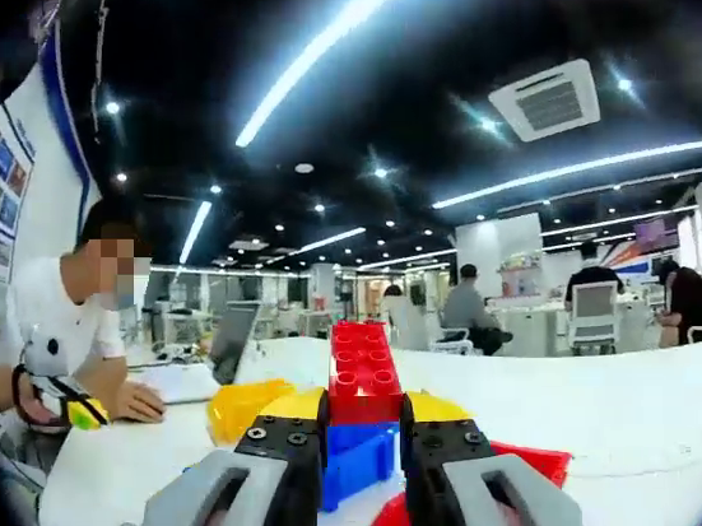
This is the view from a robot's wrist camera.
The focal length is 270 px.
How far does the camera sit from point column 198, row 195? In feet, please. Answer: 12
please estimate depth for point column 431, row 189
In feet, please. Answer: 13
How far does the camera sit from point column 359, row 35? In feet, please. Answer: 5
For this image, determine the depth of point column 353, row 112. In feet, please. Answer: 8
Please tell me the depth of point column 460, row 85 as seen from the camera. In feet, please. Answer: 6
How far does the camera sit from point column 526, row 98? In feet, please. Answer: 5
checking depth order, the red block at pixel column 365, row 372 or point column 530, row 409 nearer the camera? Answer: red block at pixel column 365, row 372
